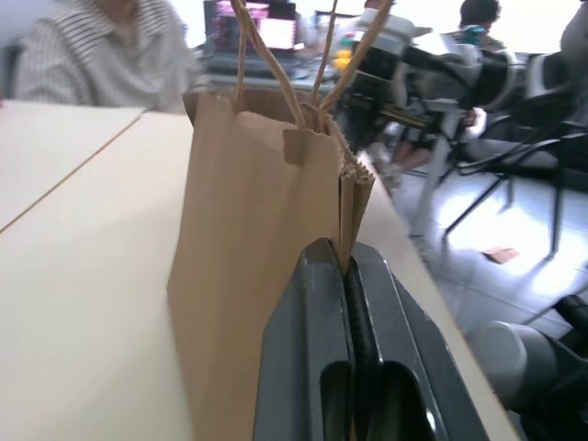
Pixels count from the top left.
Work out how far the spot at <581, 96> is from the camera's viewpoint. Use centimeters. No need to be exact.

The spot at <581, 96> sits about 36 centimeters away.

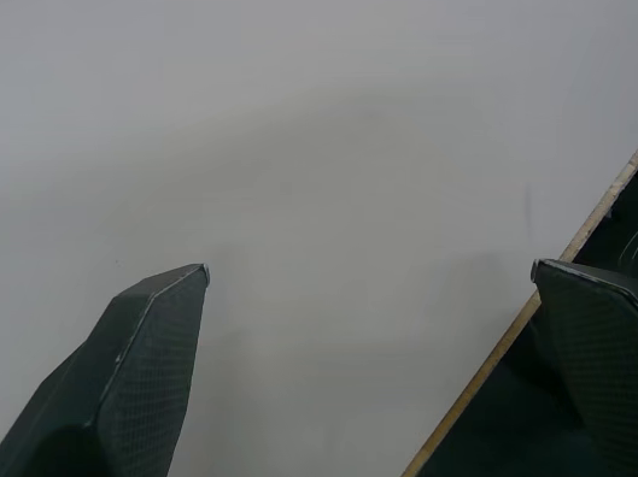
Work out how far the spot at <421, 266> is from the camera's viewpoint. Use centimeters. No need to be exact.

The spot at <421, 266> sits about 12 centimeters away.

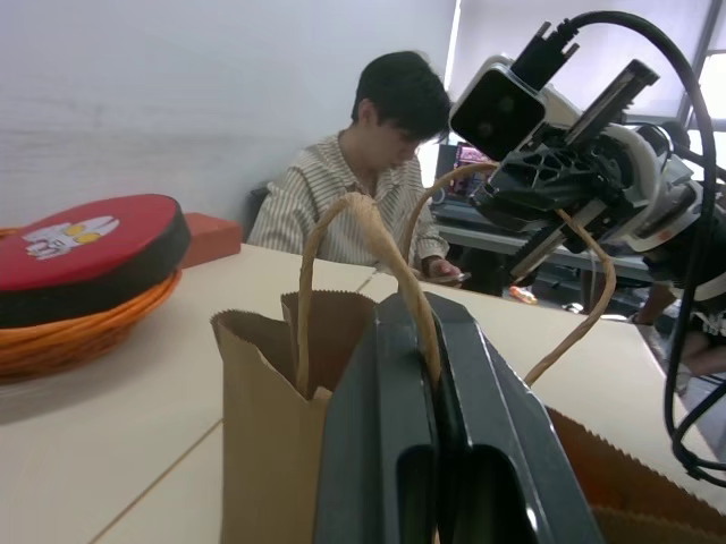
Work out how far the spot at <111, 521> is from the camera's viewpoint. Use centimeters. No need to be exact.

The spot at <111, 521> sits about 28 centimeters away.

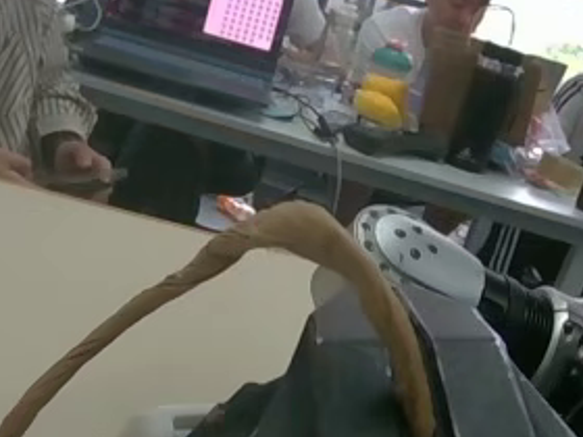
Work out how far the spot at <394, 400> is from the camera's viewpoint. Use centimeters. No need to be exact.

The spot at <394, 400> sits about 7 centimeters away.

